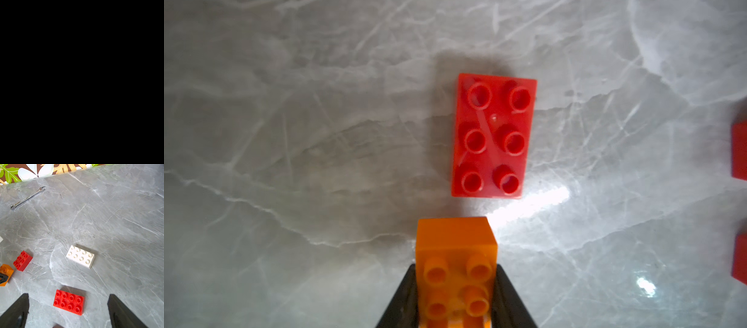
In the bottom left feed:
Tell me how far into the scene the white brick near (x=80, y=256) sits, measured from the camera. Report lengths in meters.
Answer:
About 0.25 meters
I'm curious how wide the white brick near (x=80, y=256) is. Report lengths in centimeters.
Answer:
About 3 centimeters
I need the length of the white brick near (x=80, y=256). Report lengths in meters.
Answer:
About 0.07 meters
